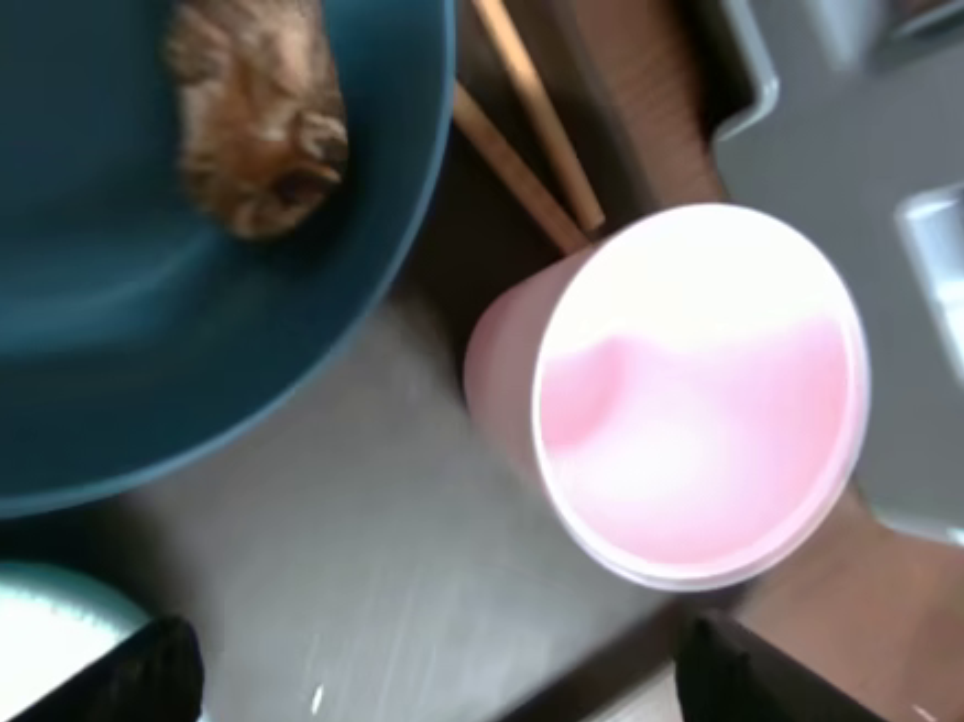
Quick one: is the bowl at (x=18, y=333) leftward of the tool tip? yes
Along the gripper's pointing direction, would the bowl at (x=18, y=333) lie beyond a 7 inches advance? no
